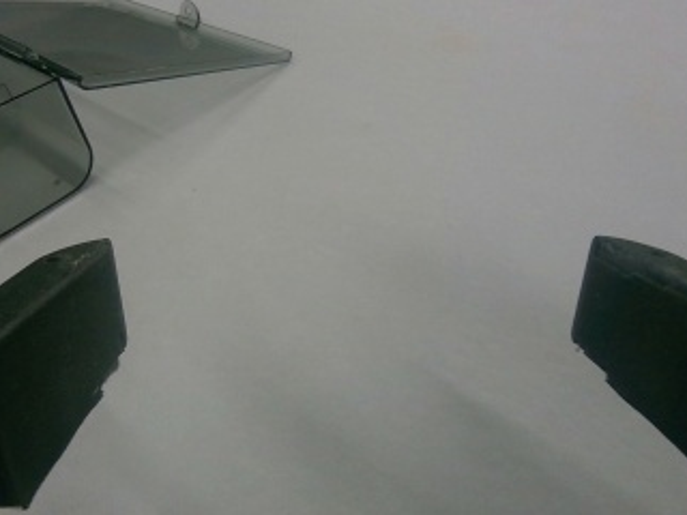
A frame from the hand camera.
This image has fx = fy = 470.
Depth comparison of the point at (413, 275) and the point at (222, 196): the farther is the point at (222, 196).
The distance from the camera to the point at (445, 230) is 0.170 metres.
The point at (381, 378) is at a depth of 0.131 metres.
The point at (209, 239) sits 0.167 metres from the camera.
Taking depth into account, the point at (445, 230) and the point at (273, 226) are 0.062 metres apart.
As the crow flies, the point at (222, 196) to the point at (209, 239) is 0.024 metres.
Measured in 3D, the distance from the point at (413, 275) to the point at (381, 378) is 0.039 metres.
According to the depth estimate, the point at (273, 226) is 0.172 metres from the camera.
